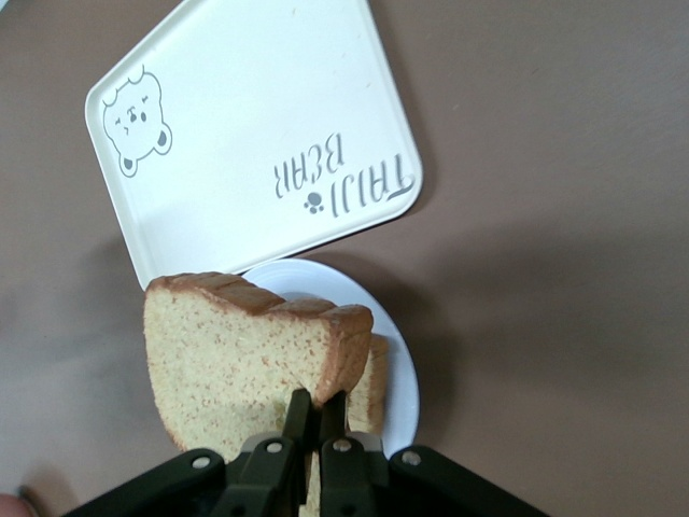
Q: If I'm looking through this camera, how far away is the point at <454, 187>? Answer in inches.
A: 12.4 inches
Q: Which one is closer up, the point at <237, 83> or the point at <178, 326>?
A: the point at <178, 326>
Q: For this image, determine the depth of the point at <550, 403>. Answer in inches.
A: 12.1 inches
Q: Tell me whether the point at <233, 343> is closer to the camera than the point at <418, 379>. Yes or no?
A: yes
Q: If I drew a straight line from the point at <550, 403> to the point at <237, 83>, how long would it be? Answer in inches.
A: 15.2 inches
Q: i need the depth for the point at <267, 359>
Answer in inches.
A: 6.2 inches
Q: how far away is the point at <418, 379> from the point at <233, 343>
Answer in inches.
A: 9.1 inches
Q: Next, the distance between the point at <454, 187> and the point at <178, 326>. Answer in inches.
A: 8.8 inches
